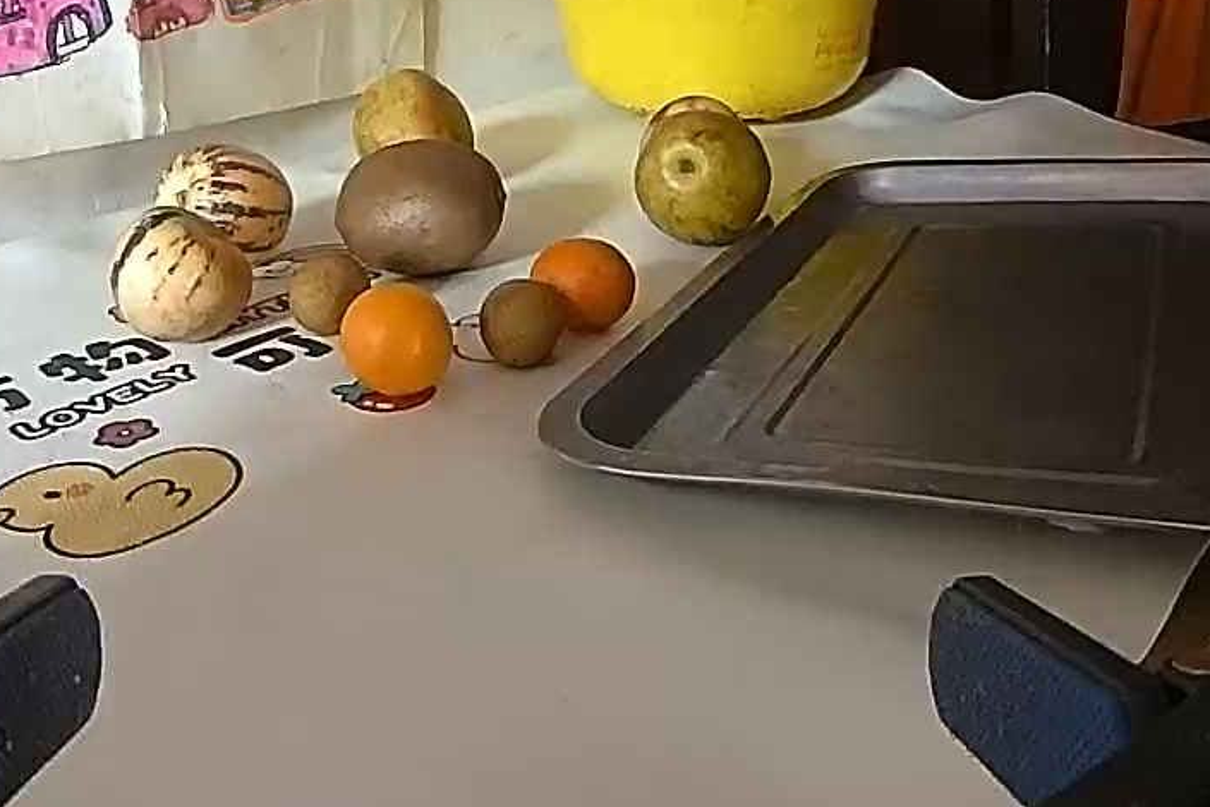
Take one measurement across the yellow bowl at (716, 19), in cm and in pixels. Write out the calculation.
Physical size ≈ 16.4 cm
Edges: (564, 34), (873, 26)
Size in the image = √((873 - 564)² + (34 - 26)²) = 309 px
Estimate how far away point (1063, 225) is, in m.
0.466
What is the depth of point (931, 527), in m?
0.284
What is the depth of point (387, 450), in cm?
34.5
